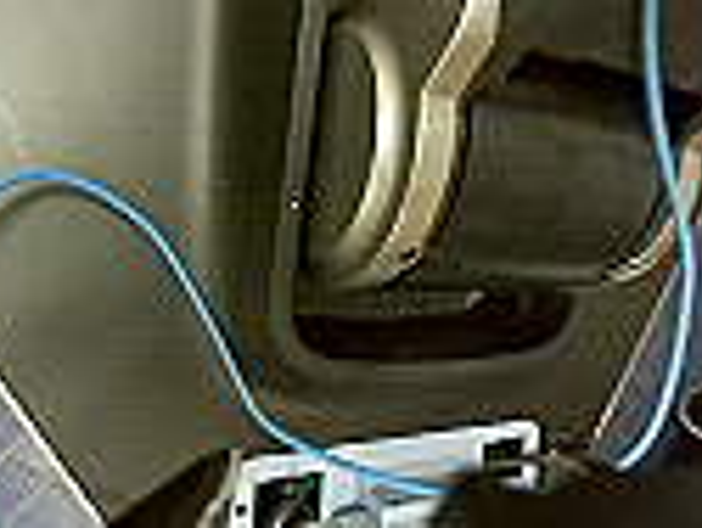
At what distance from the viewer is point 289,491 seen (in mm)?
268

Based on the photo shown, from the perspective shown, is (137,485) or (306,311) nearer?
(137,485)

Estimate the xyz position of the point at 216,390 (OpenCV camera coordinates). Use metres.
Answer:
(-0.068, 0.064, 0.248)

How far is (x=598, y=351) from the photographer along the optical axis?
0.394 meters

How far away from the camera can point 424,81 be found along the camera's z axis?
0.184 m

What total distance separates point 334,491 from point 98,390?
14.3 centimetres

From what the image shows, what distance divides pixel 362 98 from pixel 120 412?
6.96 inches

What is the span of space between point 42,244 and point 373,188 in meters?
0.142

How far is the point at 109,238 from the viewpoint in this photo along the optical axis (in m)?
0.218

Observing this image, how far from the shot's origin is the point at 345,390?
285 millimetres

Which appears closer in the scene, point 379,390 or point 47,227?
point 47,227

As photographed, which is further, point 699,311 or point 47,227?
point 699,311

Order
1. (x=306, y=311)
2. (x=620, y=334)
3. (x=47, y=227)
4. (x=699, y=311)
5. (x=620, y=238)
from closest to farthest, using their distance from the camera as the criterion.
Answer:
(x=47, y=227), (x=620, y=238), (x=306, y=311), (x=620, y=334), (x=699, y=311)

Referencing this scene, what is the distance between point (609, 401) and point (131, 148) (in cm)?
38.5

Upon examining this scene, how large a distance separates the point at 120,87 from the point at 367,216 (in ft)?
0.416

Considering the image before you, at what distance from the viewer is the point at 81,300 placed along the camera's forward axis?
213 millimetres

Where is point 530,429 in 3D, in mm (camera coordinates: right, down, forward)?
(125, 116, 362)

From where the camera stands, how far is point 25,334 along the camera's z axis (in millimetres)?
202

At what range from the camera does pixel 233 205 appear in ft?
0.786

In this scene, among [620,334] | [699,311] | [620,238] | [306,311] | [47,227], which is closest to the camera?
[47,227]

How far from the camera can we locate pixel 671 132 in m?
0.250

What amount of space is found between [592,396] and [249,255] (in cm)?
29.7

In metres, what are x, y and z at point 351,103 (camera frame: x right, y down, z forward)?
(0.000, -0.065, 0.208)
